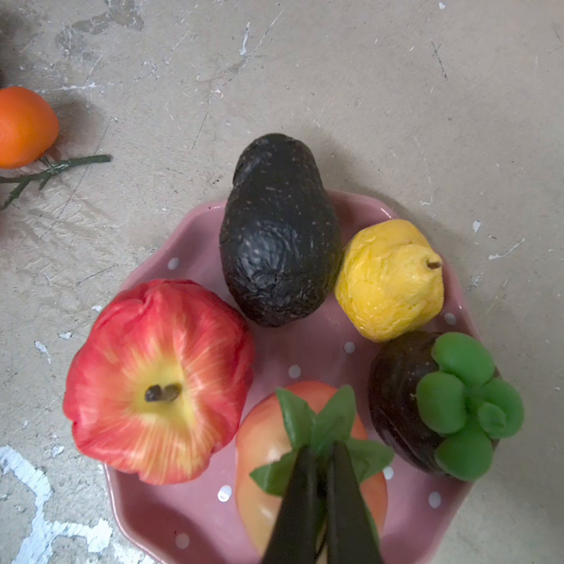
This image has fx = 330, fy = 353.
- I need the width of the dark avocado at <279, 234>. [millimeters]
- Something like 52 mm.
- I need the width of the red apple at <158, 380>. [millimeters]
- Something like 56 mm.
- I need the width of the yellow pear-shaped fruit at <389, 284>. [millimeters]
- Something like 49 mm.
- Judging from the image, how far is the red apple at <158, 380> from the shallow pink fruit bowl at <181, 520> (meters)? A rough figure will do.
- Roughly 0.09 m in a straight line.
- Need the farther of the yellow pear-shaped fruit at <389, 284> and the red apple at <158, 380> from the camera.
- That would be the yellow pear-shaped fruit.
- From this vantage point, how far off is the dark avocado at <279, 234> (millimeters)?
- Its depth is about 133 mm.
